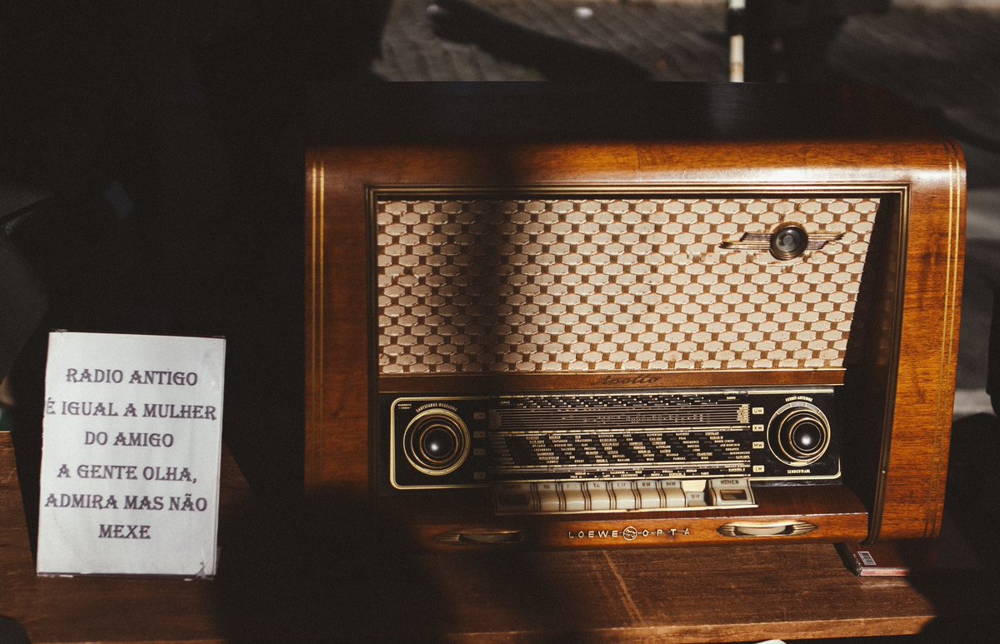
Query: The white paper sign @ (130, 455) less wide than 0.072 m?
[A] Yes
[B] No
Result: B
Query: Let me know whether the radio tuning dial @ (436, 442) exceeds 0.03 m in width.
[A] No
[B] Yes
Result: B
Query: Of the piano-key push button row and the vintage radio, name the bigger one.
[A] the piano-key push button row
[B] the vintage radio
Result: B
